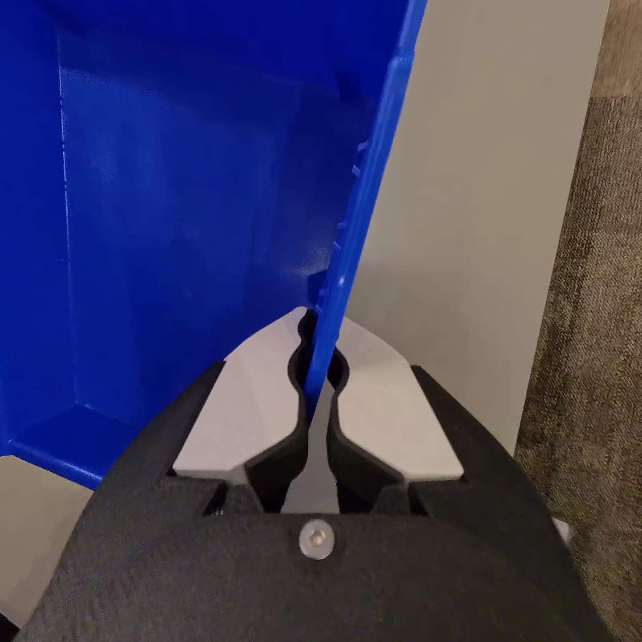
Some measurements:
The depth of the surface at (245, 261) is 0.18 meters.
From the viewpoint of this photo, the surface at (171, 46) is 0.16 meters away.
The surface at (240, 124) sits 0.16 meters from the camera.
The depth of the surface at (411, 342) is 0.23 meters.
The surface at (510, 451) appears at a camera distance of 0.20 meters.
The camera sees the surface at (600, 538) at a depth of 0.71 meters.
